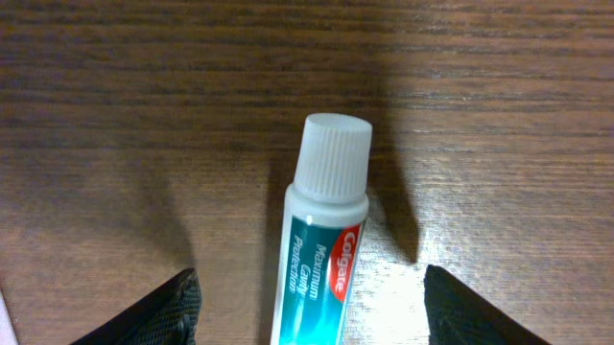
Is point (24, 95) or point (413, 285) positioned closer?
point (24, 95)

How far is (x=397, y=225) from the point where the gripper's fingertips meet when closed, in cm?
3.5

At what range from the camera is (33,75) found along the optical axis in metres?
0.082

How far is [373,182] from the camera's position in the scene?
94 millimetres

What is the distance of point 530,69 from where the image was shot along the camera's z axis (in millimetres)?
83

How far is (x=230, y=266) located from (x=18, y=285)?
0.073 meters

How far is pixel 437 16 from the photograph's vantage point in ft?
0.257

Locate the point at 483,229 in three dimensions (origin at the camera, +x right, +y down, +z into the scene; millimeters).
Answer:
(58, 19, 100)

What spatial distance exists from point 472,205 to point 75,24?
0.122 m

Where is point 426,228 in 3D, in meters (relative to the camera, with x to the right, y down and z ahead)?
(0.039, 0.018, 0.100)

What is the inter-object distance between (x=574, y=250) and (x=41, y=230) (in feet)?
0.573

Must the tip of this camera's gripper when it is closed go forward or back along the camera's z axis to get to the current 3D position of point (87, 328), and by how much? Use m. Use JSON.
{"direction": "forward", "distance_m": 0.018}

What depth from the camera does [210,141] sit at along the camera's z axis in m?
0.089

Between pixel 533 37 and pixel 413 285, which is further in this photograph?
pixel 413 285

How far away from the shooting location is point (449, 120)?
0.087m

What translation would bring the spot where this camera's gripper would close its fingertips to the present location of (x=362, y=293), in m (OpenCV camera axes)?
(0.020, 0.008, 0.014)

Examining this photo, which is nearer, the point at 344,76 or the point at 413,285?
the point at 344,76

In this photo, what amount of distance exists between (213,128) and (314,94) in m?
0.030

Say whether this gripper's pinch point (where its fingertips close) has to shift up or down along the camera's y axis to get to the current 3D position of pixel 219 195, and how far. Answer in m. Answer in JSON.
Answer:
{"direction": "up", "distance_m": 0.028}

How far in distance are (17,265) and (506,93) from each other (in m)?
0.161

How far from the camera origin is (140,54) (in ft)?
0.263

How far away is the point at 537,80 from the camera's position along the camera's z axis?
8.4 cm

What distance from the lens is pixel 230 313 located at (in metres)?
0.111

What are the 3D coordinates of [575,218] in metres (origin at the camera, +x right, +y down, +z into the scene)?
(0.087, 0.015, 0.099)

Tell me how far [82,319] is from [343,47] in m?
0.128
